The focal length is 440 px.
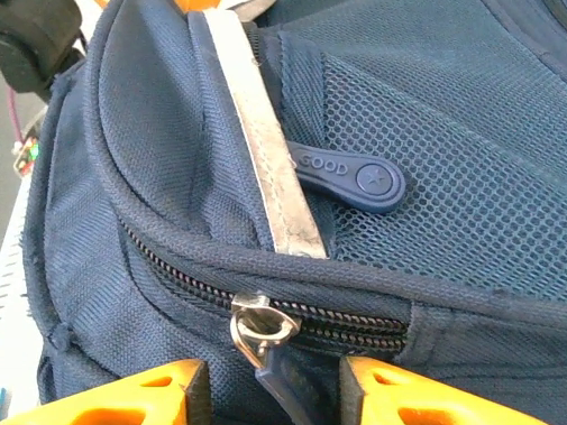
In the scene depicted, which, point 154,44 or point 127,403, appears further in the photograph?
point 154,44

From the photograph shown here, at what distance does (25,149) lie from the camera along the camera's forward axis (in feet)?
1.55

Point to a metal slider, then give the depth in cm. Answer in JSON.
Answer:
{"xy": [257, 323], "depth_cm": 8.8}

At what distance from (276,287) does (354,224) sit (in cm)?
2.5

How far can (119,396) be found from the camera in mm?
72

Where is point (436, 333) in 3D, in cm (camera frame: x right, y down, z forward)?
(3.1, 2.4, 8.9)

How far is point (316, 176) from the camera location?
0.323 ft

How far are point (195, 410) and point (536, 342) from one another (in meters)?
0.07

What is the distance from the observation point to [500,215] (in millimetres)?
105

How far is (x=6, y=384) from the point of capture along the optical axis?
331 mm

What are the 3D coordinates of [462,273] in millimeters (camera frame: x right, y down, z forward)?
(38, 13, 94)

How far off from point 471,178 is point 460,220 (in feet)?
0.04

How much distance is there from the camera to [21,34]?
36.1 centimetres

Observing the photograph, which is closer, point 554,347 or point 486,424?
point 486,424

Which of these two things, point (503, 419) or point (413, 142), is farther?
point (413, 142)

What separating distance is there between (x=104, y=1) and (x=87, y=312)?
0.12m

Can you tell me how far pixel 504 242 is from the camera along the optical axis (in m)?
0.10

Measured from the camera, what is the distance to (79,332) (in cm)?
10.9
